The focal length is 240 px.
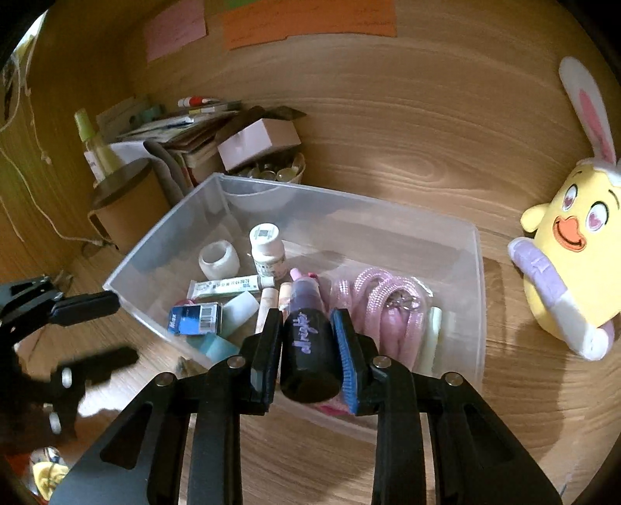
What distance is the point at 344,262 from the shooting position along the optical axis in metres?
0.238

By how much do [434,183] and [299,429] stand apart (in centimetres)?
28.6

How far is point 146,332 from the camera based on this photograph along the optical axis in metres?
0.199

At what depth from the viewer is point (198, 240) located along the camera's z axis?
0.235m

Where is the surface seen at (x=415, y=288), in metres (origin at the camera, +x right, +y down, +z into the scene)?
(0.089, 0.024, 0.180)

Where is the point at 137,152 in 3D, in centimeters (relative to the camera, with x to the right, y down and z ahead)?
(-19.2, -12.0, 20.2)

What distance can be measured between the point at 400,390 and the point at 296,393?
0.045 m

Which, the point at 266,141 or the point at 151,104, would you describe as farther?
the point at 151,104

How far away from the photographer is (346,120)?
0.790ft

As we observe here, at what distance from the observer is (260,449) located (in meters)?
0.130

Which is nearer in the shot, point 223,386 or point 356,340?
point 223,386

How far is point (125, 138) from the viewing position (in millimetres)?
239

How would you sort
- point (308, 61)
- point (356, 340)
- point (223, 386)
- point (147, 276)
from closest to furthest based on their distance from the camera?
point (223, 386), point (356, 340), point (147, 276), point (308, 61)

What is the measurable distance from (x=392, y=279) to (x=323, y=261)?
0.257ft

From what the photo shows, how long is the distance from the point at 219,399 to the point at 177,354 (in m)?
0.160

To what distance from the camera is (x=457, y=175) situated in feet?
0.743

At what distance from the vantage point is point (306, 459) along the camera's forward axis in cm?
12.3

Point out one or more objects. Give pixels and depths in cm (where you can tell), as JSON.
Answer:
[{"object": "yellow plush chick", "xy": [571, 252]}, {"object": "blue box", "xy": [196, 318], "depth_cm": 17.8}, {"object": "tape roll", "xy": [219, 259], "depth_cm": 23.0}, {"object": "white pill bottle", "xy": [266, 248], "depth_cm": 19.3}, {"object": "tube", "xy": [229, 286], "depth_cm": 20.7}]
